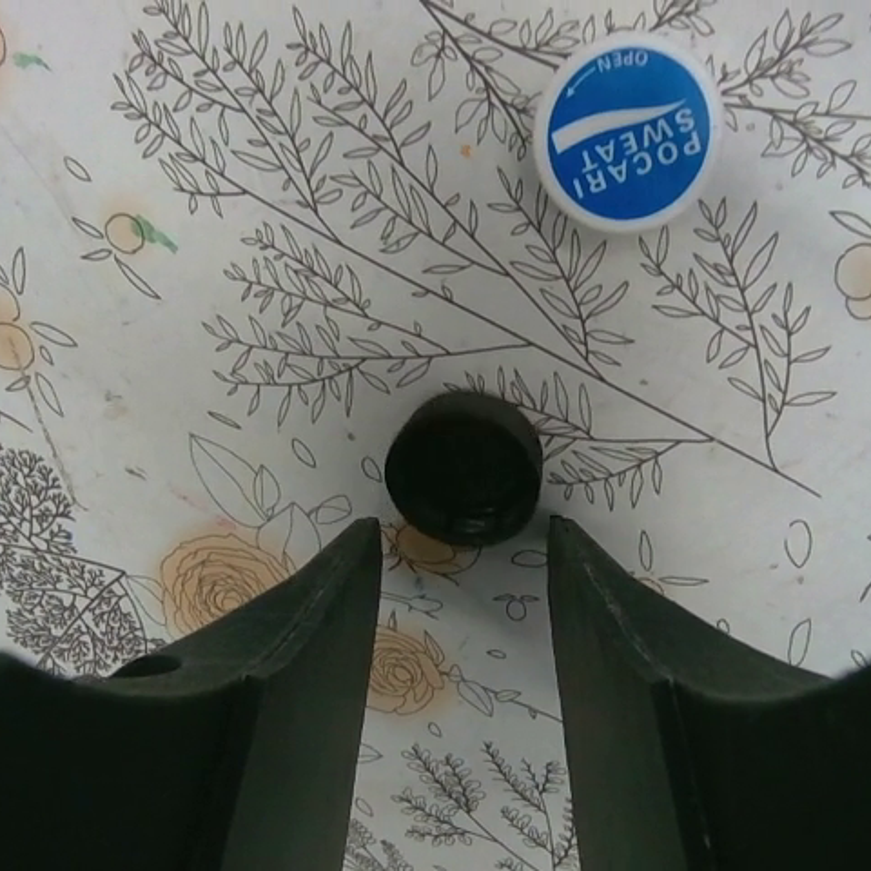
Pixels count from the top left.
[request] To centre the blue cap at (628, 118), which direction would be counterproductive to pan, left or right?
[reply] Left.
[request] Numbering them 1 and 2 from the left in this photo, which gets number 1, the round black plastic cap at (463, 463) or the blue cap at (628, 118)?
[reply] The round black plastic cap.
